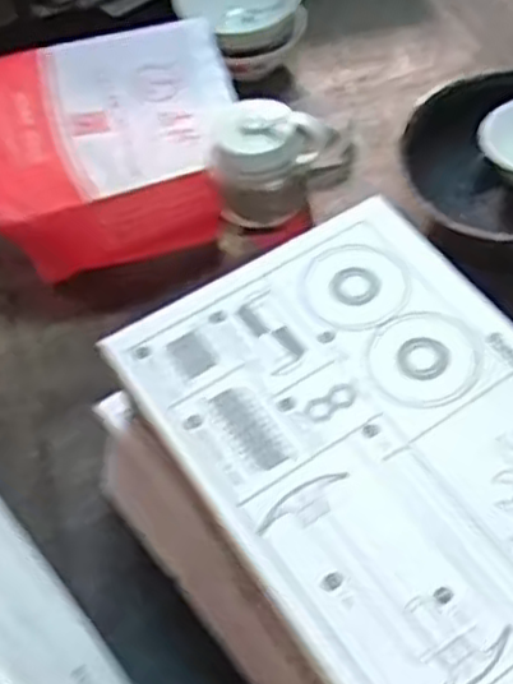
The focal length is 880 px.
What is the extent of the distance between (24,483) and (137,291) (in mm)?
209

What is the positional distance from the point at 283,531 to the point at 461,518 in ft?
0.335

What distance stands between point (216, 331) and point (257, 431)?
0.084 meters

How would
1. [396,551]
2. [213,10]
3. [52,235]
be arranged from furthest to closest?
[213,10] → [52,235] → [396,551]

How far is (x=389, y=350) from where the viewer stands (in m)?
0.573

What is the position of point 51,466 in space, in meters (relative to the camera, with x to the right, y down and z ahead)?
(-0.170, 0.105, 0.768)

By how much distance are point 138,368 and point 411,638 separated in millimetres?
240

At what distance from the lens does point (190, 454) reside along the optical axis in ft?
1.786

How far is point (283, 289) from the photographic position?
61.2cm

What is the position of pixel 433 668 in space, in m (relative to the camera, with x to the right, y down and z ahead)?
(0.091, 0.169, 0.450)

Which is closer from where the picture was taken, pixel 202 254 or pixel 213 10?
pixel 202 254

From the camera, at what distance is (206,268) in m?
0.848

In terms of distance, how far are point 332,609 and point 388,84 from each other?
0.731 m

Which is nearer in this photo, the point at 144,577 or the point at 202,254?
the point at 144,577

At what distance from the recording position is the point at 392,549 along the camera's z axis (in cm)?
49.5

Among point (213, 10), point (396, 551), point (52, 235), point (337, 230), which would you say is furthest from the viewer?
point (213, 10)

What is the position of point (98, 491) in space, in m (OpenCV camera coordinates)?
(-0.128, 0.124, 0.749)

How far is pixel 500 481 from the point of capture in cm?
51.1

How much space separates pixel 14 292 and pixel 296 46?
471mm

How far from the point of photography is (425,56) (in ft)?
3.513

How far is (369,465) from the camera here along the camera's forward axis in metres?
0.526

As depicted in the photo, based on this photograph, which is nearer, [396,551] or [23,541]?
[396,551]

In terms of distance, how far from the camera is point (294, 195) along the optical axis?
0.766 m
